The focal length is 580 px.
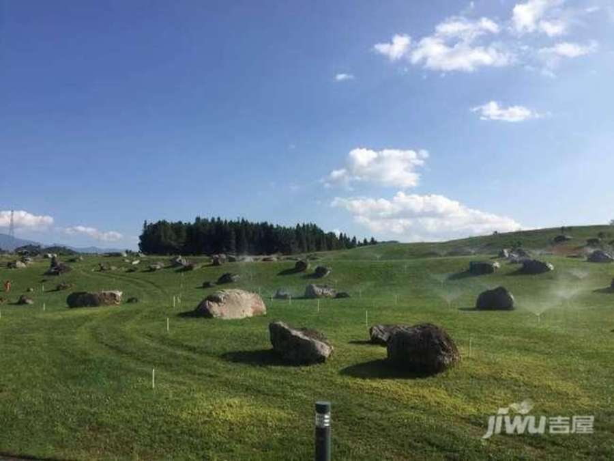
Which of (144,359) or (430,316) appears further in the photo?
(430,316)

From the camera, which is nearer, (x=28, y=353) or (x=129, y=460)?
(x=129, y=460)

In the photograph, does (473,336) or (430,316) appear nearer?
(473,336)

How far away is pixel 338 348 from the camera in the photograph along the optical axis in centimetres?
2966

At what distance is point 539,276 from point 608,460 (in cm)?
6792

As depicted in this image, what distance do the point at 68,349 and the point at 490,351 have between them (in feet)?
74.0

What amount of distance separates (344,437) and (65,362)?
16.6 metres

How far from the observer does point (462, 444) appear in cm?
1728

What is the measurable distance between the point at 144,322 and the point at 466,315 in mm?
25032

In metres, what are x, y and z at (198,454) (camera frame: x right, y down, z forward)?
(-3.21, 6.64, 17.22)

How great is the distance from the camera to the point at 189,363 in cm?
2802

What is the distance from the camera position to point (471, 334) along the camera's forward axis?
35.7 meters

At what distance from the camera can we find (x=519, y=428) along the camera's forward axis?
728 inches

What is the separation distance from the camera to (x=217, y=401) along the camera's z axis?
21.8m

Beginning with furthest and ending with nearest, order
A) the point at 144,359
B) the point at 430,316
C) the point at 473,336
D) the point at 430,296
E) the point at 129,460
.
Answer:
1. the point at 430,296
2. the point at 430,316
3. the point at 473,336
4. the point at 144,359
5. the point at 129,460

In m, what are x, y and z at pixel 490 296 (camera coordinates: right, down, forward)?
(17.17, 6.18, 54.22)

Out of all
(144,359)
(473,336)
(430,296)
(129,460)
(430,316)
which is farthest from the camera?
(430,296)

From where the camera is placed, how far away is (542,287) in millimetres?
72875

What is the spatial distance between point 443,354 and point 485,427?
6063 mm

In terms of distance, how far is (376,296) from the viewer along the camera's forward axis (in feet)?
227

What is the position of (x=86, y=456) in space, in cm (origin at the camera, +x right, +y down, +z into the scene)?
(-646, 663, 1703)

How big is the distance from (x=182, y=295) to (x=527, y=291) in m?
43.6

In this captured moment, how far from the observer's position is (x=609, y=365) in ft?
86.3
